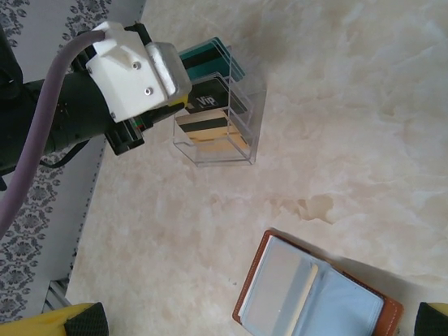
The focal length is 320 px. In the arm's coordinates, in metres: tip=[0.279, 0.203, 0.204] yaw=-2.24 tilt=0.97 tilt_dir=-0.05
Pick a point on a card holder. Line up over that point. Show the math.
Card holder: pixel (249, 286)
Going straight down, the gripper lands at: (427, 301)
Gap right in the image: about -0.169 m
Gap up in the image: about 0.014 m
Image right, in the arm's axes = (cos(yaw), sin(yaw)) = (cos(-2.24), sin(-2.24)) = (-0.620, -0.784)
Image up, in the arm's axes = (-sin(yaw), cos(yaw)) = (0.784, -0.620)
Move = gap right * image right + gap up * image up = -0.169 * (-0.620, -0.784) + 0.014 * (0.784, -0.620) = (0.116, 0.124) m
New position = tip + move = (0.279, 0.203) + (0.116, 0.124) = (0.395, 0.327) m
Distance to move = sqrt(0.116^2 + 0.124^2) = 0.170 m
Lined up before moving (within 0.02 m)? 0.170 >= 0.02, so no
